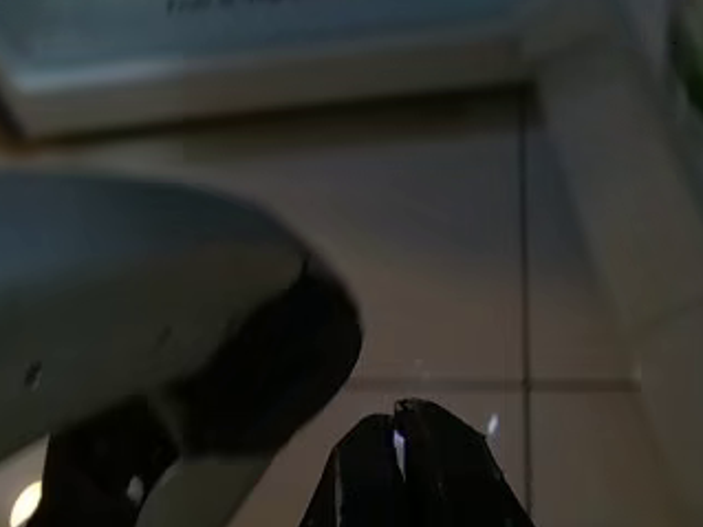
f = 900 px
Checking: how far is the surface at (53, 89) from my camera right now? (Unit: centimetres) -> I'd estimate 72.6 centimetres.
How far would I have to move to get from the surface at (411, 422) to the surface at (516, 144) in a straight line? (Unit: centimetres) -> Around 63.7 centimetres.
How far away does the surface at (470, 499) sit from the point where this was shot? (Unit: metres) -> 0.084 metres, roughly.
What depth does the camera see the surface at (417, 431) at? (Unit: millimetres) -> Close to 94 millimetres.
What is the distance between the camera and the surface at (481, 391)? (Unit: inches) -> Approximately 24.1 inches.
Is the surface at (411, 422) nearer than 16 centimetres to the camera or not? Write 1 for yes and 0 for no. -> 1
